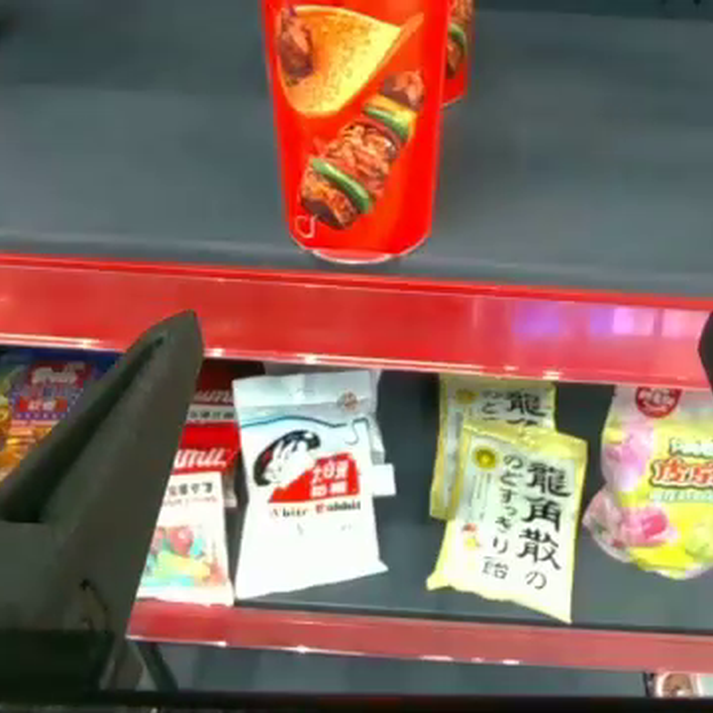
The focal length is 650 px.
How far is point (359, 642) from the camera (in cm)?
61.3
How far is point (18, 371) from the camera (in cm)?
71.8
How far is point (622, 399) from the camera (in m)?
0.549
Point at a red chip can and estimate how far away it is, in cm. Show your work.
Location: (357, 119)
Edge pixels: (276, 131), (438, 131)
Span in the image = 438 - 276 = 162 px
Real span ~ 6.0 cm
Depth = focal length * real span / span in the image = 650 * 6.0 / 162 = 24.1 cm
